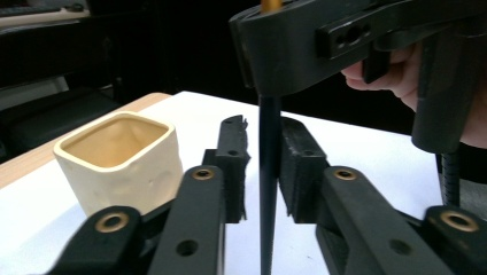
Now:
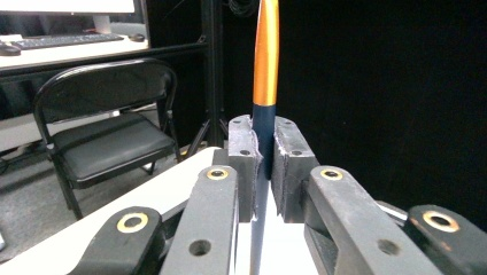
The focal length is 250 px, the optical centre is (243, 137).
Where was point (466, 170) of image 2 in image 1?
[389, 102]
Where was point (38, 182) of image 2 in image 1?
out of view
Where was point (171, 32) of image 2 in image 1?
out of view
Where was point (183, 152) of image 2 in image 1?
hidden
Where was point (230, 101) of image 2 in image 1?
[183, 68]
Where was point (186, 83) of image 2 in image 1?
[135, 52]
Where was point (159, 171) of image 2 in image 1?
hidden
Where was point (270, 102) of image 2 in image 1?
moved
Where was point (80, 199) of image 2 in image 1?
hidden
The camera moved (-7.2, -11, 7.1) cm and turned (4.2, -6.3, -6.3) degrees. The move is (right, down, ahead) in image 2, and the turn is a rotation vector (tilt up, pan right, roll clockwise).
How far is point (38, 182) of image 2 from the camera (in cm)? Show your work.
Match in image 1: out of view, so can't triangulate
Depth by eye ≈ 141.5 cm
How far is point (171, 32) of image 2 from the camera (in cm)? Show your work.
Match in image 1: out of view, so can't triangulate
Depth by eye ≈ 113.9 cm
